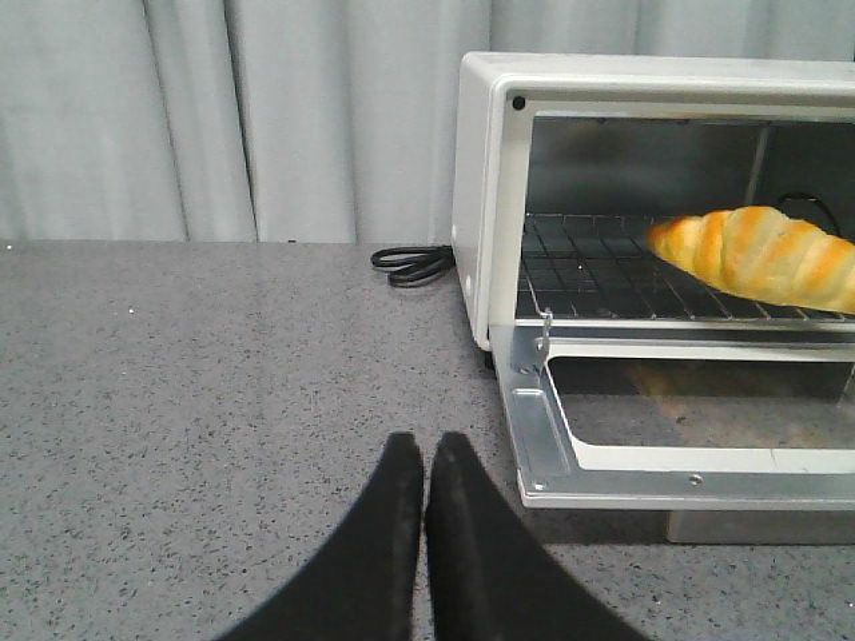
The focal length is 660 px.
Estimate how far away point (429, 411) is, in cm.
42.4
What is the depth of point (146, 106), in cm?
63.8
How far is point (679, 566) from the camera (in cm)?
31.2
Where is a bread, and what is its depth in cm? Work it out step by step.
Pixel: (750, 253)
Opposite edges: (745, 297), (763, 206)
Apparent span = √((763 - 745)² + (297 - 206)²) = 93 px
Real span ≈ 5.9 cm
Distance from the camera = focal length × real span / apparent span = 660 × 5.9 / 93 = 41.9 cm
